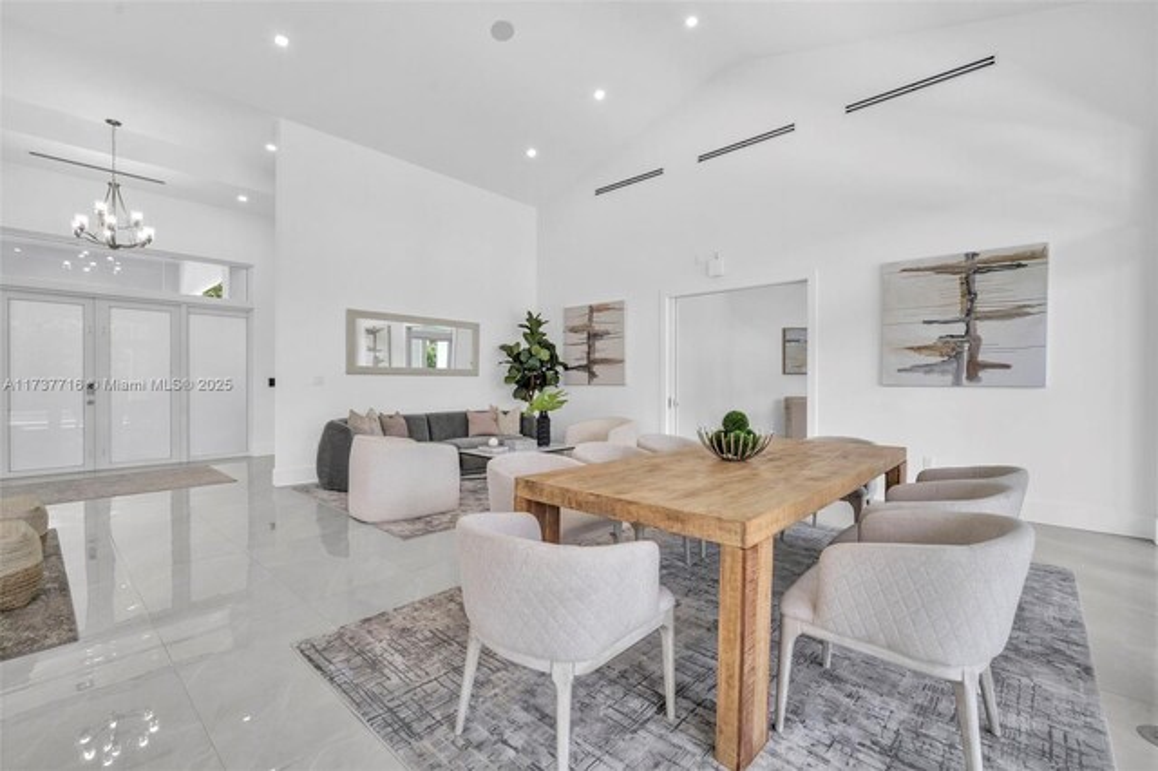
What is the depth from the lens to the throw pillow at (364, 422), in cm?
509.8
